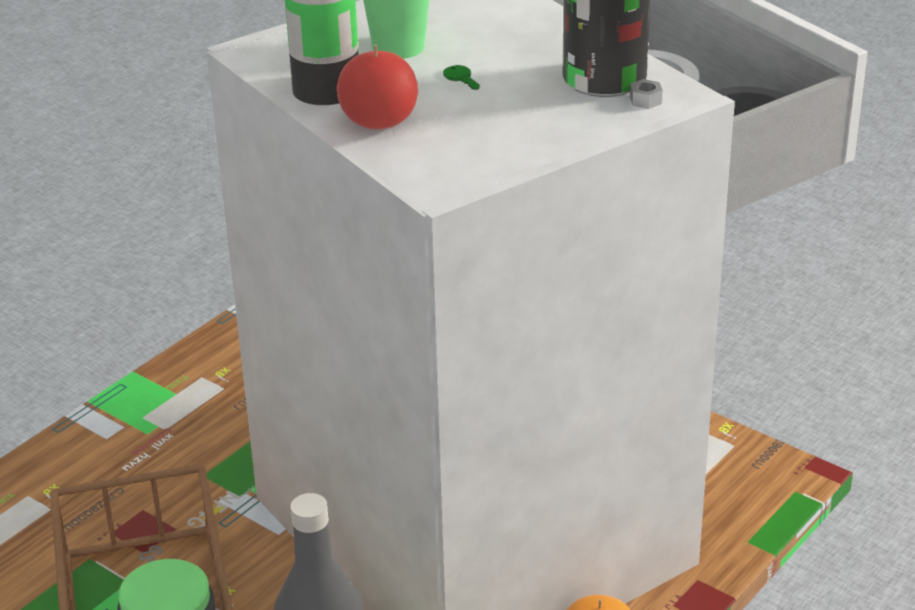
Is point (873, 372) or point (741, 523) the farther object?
point (873, 372)

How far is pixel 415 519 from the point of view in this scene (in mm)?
1591

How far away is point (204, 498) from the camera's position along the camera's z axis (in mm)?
1784

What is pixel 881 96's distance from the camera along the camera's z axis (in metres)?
4.426

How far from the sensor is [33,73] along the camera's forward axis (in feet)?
15.176

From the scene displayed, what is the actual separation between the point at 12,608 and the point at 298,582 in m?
0.446

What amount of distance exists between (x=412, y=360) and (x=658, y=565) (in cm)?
44.1

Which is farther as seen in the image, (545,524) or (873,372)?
(873,372)

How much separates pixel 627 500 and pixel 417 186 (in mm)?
447

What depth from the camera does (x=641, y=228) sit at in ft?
5.001

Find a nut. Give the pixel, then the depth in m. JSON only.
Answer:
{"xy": [645, 93], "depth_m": 1.504}

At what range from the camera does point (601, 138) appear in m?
1.470

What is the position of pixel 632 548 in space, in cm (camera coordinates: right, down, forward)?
(17.2, 24.0, 174.2)

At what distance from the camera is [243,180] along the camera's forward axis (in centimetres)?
164.9

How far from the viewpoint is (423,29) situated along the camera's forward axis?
1.593m

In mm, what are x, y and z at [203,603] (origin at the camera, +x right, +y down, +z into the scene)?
(-232, 273, 1612)

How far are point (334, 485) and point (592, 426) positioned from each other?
0.905 feet

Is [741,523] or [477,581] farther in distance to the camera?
[741,523]
